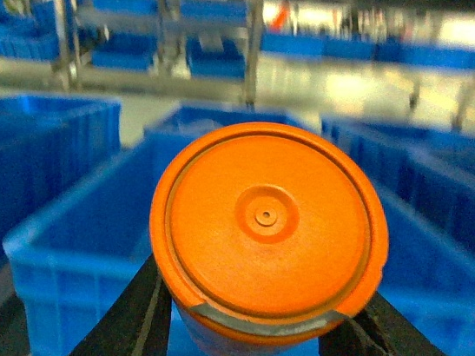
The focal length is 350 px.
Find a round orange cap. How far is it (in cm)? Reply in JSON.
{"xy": [269, 234], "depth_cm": 6.4}
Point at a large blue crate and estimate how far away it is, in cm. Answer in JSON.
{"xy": [80, 233], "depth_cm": 31.2}
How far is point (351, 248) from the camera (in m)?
0.064
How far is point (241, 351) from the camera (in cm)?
6.8
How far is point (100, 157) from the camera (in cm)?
90.5
